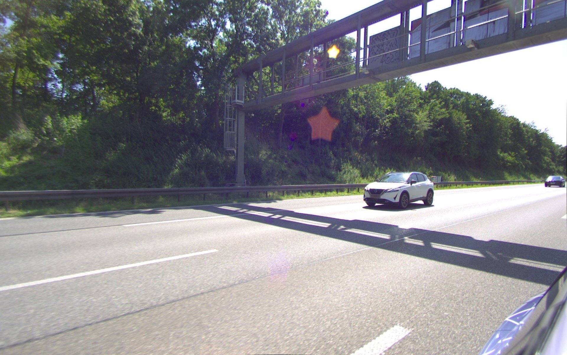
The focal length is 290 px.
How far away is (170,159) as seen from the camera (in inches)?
726

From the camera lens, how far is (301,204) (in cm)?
1407

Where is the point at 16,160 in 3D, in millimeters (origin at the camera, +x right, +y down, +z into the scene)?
(-12773, -633, 14247)

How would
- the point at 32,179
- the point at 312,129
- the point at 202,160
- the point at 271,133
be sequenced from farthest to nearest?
1. the point at 312,129
2. the point at 271,133
3. the point at 202,160
4. the point at 32,179

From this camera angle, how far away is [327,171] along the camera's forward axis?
2740 cm

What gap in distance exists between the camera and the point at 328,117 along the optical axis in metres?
38.0

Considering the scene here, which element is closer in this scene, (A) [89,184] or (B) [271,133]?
(A) [89,184]

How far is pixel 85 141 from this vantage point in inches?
668

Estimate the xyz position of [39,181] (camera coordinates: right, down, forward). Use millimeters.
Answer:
(-11187, 324, 13625)

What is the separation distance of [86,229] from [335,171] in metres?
24.1

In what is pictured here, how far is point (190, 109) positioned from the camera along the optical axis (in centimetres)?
2471

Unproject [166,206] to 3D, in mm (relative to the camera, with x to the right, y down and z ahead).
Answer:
(-4928, 1362, 12727)

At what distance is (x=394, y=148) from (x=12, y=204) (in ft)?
148

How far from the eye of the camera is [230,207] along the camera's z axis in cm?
1267

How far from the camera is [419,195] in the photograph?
44.9ft

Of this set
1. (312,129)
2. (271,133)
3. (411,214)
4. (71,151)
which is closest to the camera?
(411,214)

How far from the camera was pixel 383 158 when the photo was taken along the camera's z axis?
39725 millimetres

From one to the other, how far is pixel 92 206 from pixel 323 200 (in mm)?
11519

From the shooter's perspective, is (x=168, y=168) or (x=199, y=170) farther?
(x=199, y=170)

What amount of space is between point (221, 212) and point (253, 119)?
66.9 ft

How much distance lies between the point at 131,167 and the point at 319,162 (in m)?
17.9

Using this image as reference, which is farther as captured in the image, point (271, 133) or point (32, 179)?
point (271, 133)

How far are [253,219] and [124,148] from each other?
1222cm
